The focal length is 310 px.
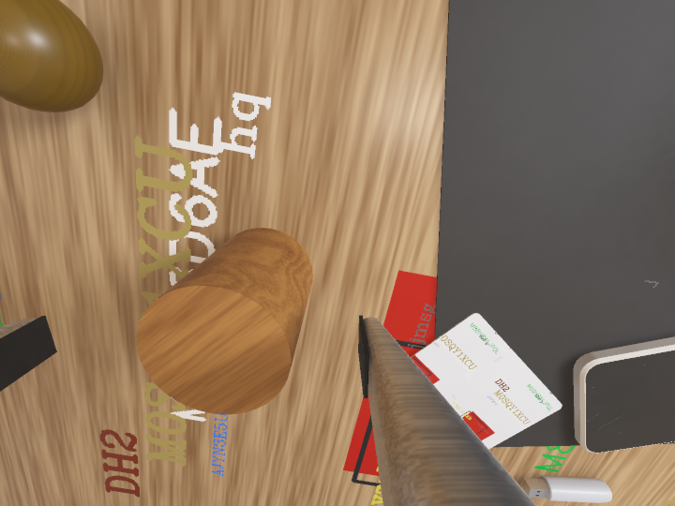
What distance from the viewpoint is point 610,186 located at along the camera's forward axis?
13.7cm

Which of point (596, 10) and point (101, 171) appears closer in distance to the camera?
point (596, 10)

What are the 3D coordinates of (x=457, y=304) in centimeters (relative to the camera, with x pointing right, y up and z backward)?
(6.2, -2.6, -15.9)

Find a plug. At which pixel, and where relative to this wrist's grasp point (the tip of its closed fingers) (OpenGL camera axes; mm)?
[568,489], offset (186, -120, -89)

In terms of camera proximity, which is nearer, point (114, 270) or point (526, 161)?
point (526, 161)

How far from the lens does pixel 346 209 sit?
0.476 ft

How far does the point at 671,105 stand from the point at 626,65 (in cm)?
2.7

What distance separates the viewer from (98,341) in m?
0.176

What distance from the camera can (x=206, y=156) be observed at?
0.139 m

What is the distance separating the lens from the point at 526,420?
0.599 feet

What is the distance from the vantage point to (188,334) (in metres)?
0.095

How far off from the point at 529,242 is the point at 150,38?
0.187 meters

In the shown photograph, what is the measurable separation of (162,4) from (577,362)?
0.256 m

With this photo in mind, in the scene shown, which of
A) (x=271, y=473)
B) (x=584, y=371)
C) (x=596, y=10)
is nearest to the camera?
(x=596, y=10)

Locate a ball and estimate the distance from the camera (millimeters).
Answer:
(47, 56), 99 millimeters

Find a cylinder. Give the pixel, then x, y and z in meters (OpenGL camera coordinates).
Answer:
(230, 324), at (-0.033, -0.022, -0.093)

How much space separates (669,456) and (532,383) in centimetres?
11.2

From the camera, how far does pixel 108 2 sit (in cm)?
12.0

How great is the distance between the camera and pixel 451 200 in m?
0.141

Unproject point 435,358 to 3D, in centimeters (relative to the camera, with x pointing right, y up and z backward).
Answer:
(5.4, -5.8, -17.0)

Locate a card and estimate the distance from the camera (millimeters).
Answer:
(485, 380), 174 millimeters
